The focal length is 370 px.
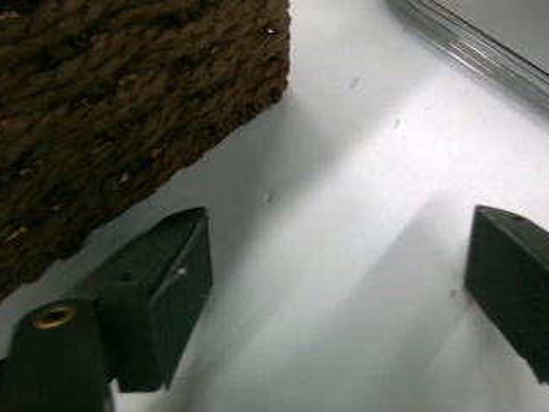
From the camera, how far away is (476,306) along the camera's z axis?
9.7cm

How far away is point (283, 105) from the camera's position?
12.8cm

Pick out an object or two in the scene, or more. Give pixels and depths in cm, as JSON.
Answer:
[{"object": "wicker basket", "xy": [69, 103], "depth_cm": 8.0}, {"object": "shiny metal tray", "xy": [539, 78], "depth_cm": 12.5}]

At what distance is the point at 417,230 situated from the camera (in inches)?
4.20

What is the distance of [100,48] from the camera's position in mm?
75

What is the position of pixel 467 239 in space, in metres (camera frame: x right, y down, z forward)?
(0.057, 0.010, 0.105)

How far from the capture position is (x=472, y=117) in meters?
0.122

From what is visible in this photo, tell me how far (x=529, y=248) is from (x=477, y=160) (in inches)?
2.21

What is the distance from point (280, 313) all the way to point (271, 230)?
24 mm

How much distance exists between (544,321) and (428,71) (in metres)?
0.098

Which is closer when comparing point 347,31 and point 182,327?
point 182,327

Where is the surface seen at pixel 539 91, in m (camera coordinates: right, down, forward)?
(0.094, -0.040, 0.124)

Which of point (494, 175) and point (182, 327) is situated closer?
point (182, 327)

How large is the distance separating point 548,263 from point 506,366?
0.140ft

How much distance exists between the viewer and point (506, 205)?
10.8 cm

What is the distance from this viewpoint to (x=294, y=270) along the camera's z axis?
0.104 meters

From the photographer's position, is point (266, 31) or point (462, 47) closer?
point (266, 31)

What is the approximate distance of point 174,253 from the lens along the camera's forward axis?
2.87 inches
